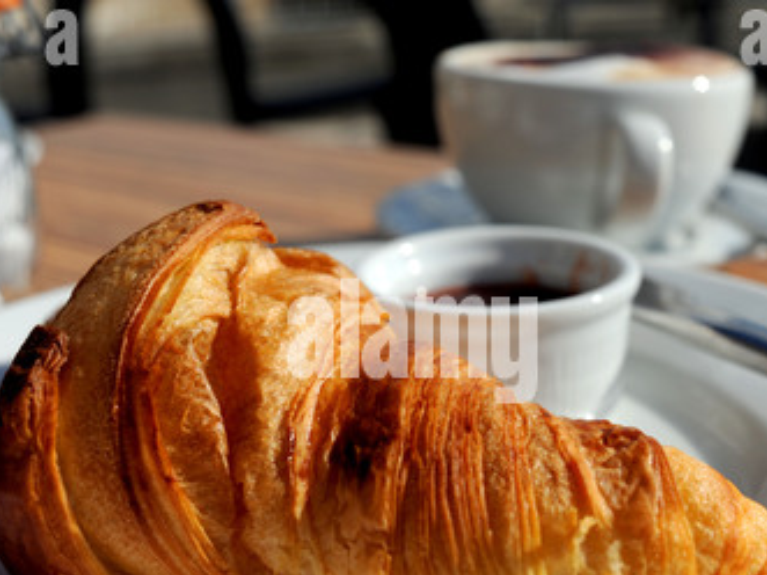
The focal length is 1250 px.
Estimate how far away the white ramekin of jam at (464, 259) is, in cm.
29.5
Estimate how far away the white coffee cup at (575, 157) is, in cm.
39.5
